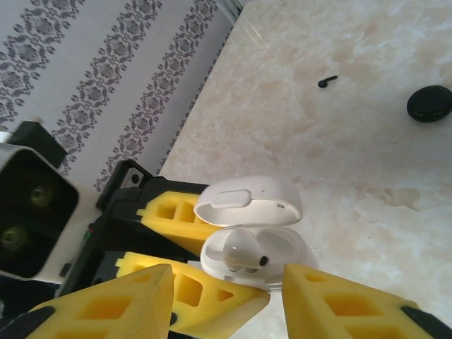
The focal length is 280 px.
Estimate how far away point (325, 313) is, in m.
0.061
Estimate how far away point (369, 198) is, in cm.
36.3
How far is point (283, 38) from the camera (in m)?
0.601
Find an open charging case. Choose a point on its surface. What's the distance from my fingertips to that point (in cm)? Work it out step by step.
Where the fingertips would meet: pixel (228, 277), depth: about 9.3 cm
Open charging case: pixel (248, 202), depth: about 9.9 cm
Ahead = object depth - fingertip depth = 9.9 - 9.3 = 0.6 cm
Right of the fingertips: about 0.7 cm
Down from the fingertips: about -2.5 cm
Distance = sqrt(ahead^2 + right^2 + down^2) = sqrt(0.6^2 + 0.7^2 + (-2.5)^2) = 2.7 cm
